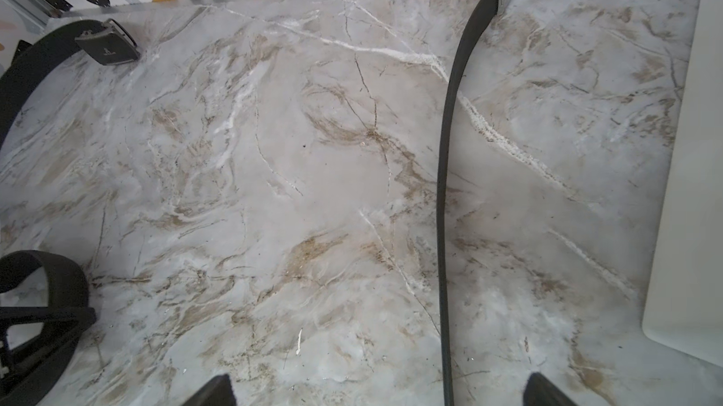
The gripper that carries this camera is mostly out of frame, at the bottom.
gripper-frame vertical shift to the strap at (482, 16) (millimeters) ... up: 125
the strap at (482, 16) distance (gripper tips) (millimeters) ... 334
